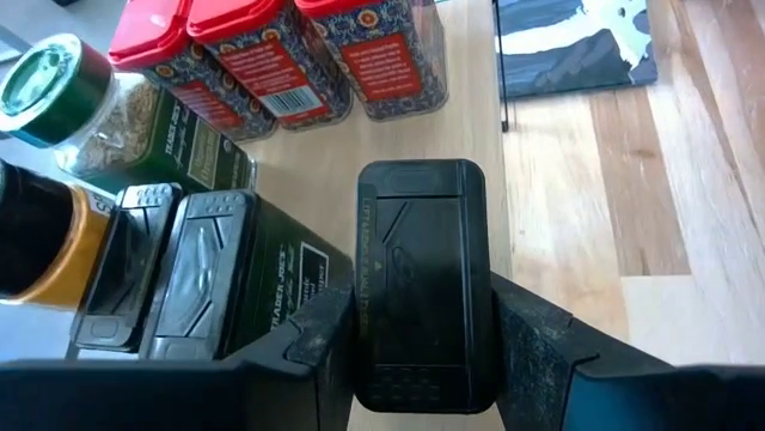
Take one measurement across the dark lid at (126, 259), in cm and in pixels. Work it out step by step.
Physical size ≈ 5.6 cm
Opposite edges: (101, 349), (148, 186)
Size in the image = √((148 − 101)² + (349 − 186)²) = 170 px
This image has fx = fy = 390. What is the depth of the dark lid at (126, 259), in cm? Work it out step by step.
Distance from the camera = focal length × physical size / size in the image = 390 × 5.6 / 170 = 12.8 cm
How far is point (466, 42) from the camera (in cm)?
21.9
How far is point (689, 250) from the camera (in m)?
0.27
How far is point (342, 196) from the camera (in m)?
0.21
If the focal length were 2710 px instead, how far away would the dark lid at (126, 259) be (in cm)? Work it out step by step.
Distance from the camera = focal length × physical size / size in the image = 2710 × 5.6 / 170 = 89.3 cm
